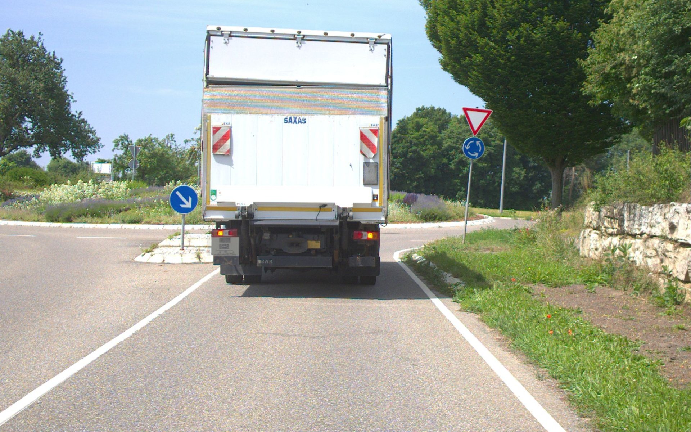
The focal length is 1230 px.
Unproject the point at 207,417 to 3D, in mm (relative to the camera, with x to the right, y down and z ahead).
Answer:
(-886, 1327, 8017)

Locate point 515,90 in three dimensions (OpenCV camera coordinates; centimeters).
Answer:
(461, -321, 3294)

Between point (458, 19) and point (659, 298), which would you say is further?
point (458, 19)

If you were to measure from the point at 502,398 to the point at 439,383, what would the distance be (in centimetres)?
80

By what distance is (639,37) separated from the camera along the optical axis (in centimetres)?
2216

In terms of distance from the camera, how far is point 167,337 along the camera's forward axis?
1229cm

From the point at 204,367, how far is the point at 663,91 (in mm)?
14879

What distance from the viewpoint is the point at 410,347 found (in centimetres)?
1190

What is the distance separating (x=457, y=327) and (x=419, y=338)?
132 cm

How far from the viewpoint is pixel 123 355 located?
35.6ft

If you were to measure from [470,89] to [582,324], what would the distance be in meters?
20.3

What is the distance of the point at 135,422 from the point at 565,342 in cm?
547

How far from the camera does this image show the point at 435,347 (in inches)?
465

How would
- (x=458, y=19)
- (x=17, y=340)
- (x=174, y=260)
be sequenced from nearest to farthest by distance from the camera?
(x=17, y=340) < (x=174, y=260) < (x=458, y=19)

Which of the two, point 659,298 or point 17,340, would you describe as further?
point 659,298

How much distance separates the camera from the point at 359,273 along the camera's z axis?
18.8 metres

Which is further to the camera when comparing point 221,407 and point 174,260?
point 174,260

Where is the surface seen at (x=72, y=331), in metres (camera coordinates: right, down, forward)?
(-2.78, 1.22, 12.66)

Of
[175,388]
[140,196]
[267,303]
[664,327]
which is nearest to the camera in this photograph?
[175,388]

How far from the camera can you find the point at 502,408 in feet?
28.5

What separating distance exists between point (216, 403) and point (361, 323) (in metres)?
5.46

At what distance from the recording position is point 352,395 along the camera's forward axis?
9.11 meters

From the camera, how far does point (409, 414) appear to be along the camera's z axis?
8384 mm
